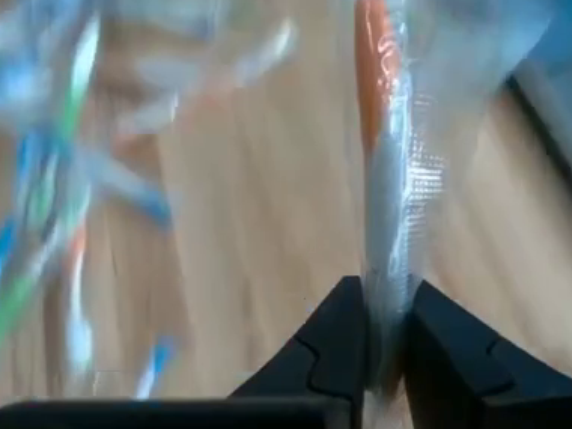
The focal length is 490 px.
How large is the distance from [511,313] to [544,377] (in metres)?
0.317

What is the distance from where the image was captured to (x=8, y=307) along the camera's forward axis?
32.1 centimetres

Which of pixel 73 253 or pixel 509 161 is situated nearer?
pixel 73 253

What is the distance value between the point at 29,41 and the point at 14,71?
36 millimetres

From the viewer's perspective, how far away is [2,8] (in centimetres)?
44.9

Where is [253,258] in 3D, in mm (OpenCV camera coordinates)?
(-22, 31, 354)

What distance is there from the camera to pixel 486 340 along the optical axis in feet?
0.228

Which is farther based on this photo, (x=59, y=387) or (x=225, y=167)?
(x=225, y=167)

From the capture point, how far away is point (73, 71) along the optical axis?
401 millimetres

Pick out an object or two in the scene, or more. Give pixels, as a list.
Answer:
- orange-handled wrapped toothbrush [378,134]

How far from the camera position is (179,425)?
35 millimetres

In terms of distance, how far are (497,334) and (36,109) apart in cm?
39.2

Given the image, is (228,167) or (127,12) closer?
(228,167)

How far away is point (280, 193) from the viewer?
0.381 m

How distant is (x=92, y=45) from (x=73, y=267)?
19.3 cm

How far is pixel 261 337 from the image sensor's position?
32.7cm

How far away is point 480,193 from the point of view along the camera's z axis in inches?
15.37

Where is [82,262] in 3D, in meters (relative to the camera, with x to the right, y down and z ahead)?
(-0.134, 0.032, 0.339)
